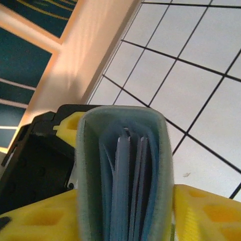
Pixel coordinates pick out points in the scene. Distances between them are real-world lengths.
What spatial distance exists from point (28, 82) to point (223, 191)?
51.0 centimetres

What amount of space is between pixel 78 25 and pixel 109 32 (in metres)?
0.091

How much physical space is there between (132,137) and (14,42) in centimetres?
50.3

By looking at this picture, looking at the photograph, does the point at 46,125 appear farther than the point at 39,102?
No

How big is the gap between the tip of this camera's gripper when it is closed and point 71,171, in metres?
0.083

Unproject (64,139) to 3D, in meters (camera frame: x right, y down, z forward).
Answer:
(-0.037, 0.013, 0.132)

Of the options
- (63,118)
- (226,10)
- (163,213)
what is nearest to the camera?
(163,213)

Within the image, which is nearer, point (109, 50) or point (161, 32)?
point (161, 32)

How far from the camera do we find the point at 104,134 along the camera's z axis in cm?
9.9

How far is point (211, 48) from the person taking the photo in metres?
0.307

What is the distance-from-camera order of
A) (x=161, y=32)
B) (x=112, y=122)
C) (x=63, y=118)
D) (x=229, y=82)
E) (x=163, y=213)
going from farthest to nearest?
(x=161, y=32), (x=229, y=82), (x=63, y=118), (x=112, y=122), (x=163, y=213)

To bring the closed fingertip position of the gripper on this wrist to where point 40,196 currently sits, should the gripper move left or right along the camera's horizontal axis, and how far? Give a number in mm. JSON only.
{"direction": "left", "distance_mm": 60}

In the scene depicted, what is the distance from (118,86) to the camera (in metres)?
0.461

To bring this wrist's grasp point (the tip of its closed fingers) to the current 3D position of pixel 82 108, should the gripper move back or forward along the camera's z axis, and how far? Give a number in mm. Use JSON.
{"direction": "forward", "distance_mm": 47}

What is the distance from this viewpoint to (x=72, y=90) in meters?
0.600

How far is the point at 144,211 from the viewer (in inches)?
2.97

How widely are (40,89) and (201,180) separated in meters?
0.473

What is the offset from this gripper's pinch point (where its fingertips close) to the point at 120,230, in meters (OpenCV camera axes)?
(-0.006, 0.005, -0.022)

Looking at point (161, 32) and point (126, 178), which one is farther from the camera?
point (161, 32)

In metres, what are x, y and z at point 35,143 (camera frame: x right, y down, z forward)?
(-0.059, 0.016, 0.140)

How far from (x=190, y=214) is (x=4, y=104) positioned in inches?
22.57

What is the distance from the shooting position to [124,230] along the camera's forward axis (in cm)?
7.1

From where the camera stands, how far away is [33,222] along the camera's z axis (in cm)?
6.4

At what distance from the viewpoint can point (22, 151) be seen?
0.132 m

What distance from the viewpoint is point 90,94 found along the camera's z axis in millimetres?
546

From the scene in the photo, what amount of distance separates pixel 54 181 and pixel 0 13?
45.8cm

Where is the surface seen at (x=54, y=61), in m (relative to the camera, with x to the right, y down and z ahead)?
(-0.177, -0.159, 0.540)
